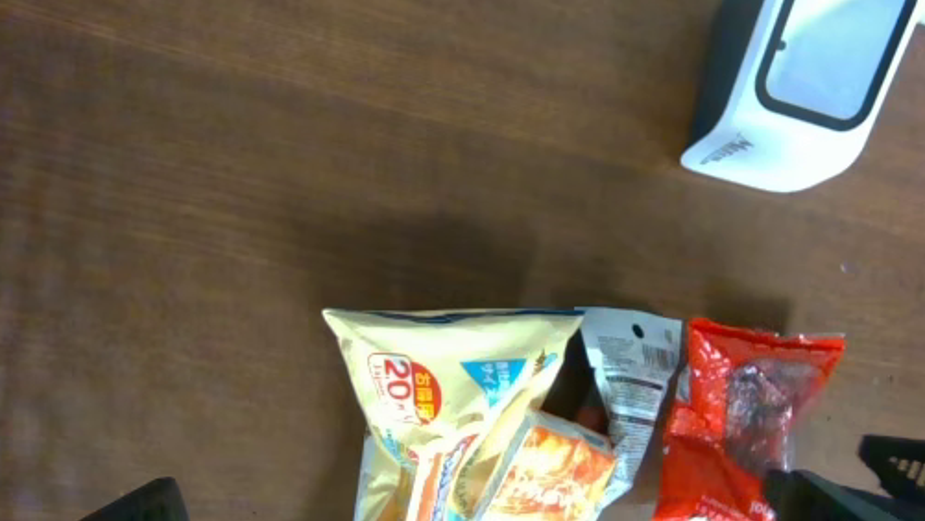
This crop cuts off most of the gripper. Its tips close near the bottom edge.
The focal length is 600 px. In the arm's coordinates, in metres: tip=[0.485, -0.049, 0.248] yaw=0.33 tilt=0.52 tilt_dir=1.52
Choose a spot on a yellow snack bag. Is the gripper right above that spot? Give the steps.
Yellow snack bag: pixel (451, 370)
Going straight down, the gripper lands at: (400, 379)
Offset right in the picture ≈ 0.025 m
Offset up in the picture ≈ 0.004 m
Picture right, in the arm's axes = (cos(yaw), sin(yaw)) = (cos(0.33), sin(0.33)) = (0.946, 0.324)
Picture up, in the arm's axes = (-sin(yaw), cos(yaw)) = (-0.324, 0.946)
Move = offset right × picture right + offset up × picture up = 0.025 × (0.946, 0.324) + 0.004 × (-0.324, 0.946) = (0.022, 0.012) m
Goal = tip + move = (0.485, -0.049) + (0.022, 0.012) = (0.507, -0.037) m
Distance to move = √(0.022² + 0.012²) = 0.025 m
Lined up (within 0.02 m)? 0.025 ≥ 0.02, so no
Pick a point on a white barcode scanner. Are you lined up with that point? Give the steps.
White barcode scanner: pixel (815, 19)
Going straight down, the gripper lands at: (400, 379)
Offset right in the picture ≈ 0.213 m
Offset up in the picture ≈ 0.188 m
Picture right, in the arm's axes = (cos(yaw), sin(yaw)) = (cos(0.33), sin(0.33)) = (0.946, 0.324)
Picture up, in the arm's axes = (-sin(yaw), cos(yaw)) = (-0.324, 0.946)
Move = offset right × picture right + offset up × picture up = 0.213 × (0.946, 0.324) + 0.188 × (-0.324, 0.946) = (0.141, 0.247) m
Goal = tip + move = (0.485, -0.049) + (0.141, 0.247) = (0.626, 0.198) m
Distance to move = √(0.141² + 0.247²) = 0.284 m
Lined up (within 0.02 m)? 0.284 ≥ 0.02, so no
